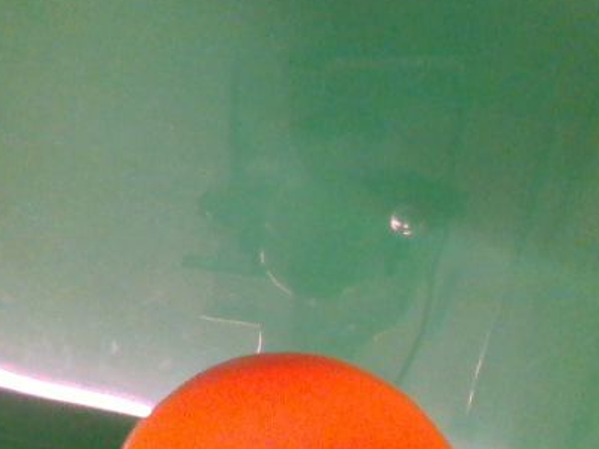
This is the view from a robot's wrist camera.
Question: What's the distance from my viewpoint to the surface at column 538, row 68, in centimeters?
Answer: The surface at column 538, row 68 sits about 27.2 centimeters away.

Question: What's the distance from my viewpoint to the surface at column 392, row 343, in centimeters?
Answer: The surface at column 392, row 343 sits about 28.9 centimeters away.

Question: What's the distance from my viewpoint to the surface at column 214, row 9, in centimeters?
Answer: The surface at column 214, row 9 sits about 27.3 centimeters away.

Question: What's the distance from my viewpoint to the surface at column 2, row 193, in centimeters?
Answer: The surface at column 2, row 193 sits about 28.6 centimeters away.

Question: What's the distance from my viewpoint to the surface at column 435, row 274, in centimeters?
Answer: The surface at column 435, row 274 sits about 28.5 centimeters away.

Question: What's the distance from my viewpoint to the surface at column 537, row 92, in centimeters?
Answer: The surface at column 537, row 92 sits about 27.4 centimeters away.

